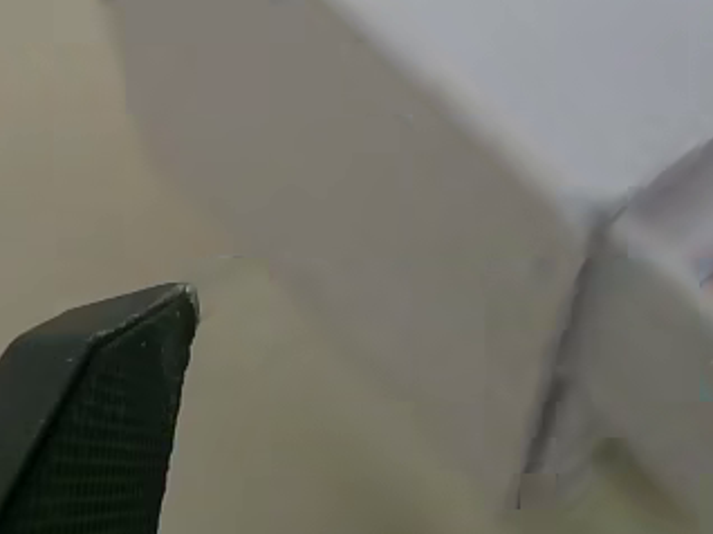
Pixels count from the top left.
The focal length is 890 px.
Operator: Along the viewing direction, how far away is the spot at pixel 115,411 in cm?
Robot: around 7.8 cm
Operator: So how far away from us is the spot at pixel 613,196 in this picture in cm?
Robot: around 15.3 cm
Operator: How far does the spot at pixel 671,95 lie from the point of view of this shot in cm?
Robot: around 17.3 cm
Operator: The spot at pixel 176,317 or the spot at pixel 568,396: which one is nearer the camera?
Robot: the spot at pixel 176,317
